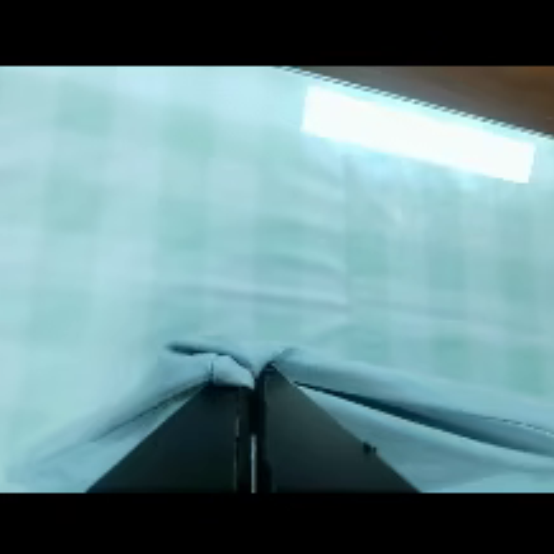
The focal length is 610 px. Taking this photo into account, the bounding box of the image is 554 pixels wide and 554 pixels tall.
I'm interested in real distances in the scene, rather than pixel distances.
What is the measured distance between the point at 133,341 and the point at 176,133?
0.529ft

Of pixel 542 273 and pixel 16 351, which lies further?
pixel 542 273

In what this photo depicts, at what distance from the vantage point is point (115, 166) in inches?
17.03

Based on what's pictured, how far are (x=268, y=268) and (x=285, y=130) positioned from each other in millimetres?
118

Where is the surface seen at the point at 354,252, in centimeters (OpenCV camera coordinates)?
(6.2, -1.9, 49.1)

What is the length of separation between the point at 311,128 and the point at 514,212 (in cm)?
20.8

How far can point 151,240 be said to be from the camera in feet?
1.405

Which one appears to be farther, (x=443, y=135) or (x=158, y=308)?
(x=443, y=135)

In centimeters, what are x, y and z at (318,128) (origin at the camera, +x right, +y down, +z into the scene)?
(3.4, -12.3, 50.7)

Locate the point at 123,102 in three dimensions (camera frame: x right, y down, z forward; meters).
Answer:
(-0.113, -0.128, 0.448)

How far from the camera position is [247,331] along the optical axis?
0.437 metres

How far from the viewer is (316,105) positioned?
51.2 centimetres

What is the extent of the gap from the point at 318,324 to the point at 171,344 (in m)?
0.115

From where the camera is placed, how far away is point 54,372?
15.02 inches

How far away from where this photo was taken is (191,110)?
0.467m

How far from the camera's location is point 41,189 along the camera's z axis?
40.9cm

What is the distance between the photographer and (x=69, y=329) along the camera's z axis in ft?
1.285

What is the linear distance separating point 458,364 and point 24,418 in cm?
33.0

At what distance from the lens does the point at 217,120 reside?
1.553ft

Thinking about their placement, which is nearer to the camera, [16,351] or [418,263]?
[16,351]

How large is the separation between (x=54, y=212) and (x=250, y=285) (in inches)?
5.70
